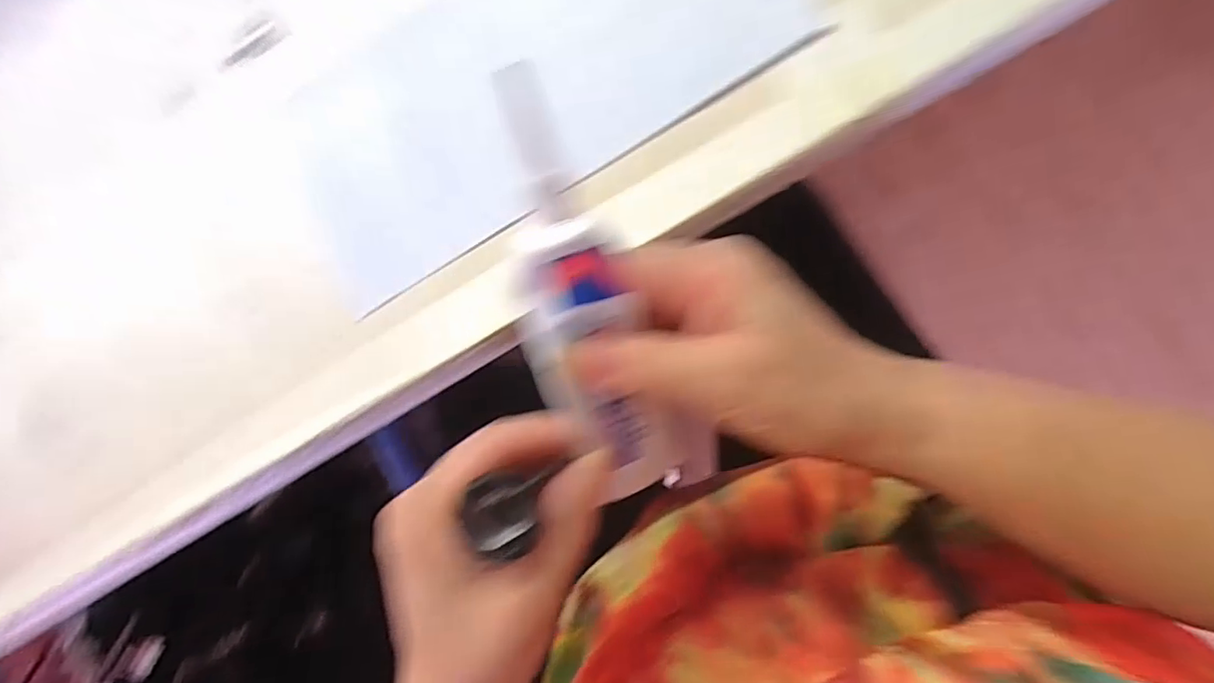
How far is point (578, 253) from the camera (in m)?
0.186
